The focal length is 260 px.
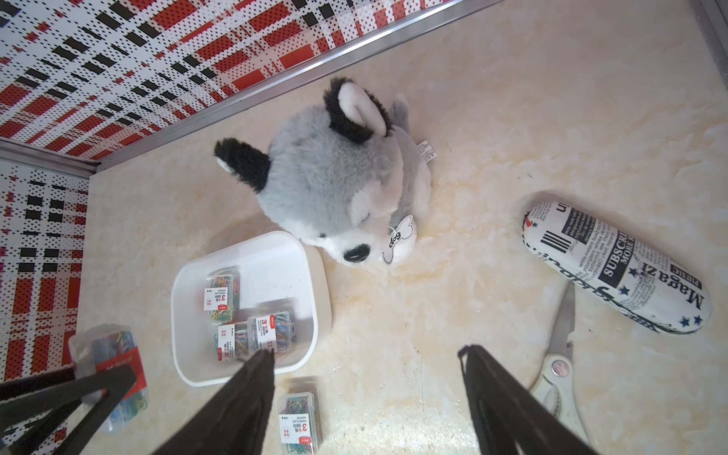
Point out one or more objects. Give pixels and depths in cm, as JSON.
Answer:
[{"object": "pouch", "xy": [618, 267], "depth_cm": 23.9}, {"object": "plush dog", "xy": [342, 185], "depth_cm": 16.0}]

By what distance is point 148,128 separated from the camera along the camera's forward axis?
1.967 ft

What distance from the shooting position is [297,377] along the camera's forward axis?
37.4 cm

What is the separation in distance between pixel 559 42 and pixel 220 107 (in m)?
0.579

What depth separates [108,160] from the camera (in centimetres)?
64.9

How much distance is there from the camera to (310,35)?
0.449m

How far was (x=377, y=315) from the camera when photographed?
0.347 metres

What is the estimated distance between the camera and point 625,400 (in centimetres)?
25.2

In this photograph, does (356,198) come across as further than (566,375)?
No

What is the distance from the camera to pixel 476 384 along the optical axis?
86 millimetres

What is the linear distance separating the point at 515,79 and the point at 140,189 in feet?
2.425

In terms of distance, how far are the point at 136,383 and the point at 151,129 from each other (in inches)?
24.06

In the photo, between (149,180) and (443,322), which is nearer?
(443,322)

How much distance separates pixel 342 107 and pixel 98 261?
0.748 metres

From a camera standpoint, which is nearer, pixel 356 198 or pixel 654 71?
pixel 356 198

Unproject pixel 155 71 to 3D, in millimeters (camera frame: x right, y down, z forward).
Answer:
(-388, -260, 465)

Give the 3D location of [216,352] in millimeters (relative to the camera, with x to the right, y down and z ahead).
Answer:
(-239, 191, 405)

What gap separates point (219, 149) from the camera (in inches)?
6.77
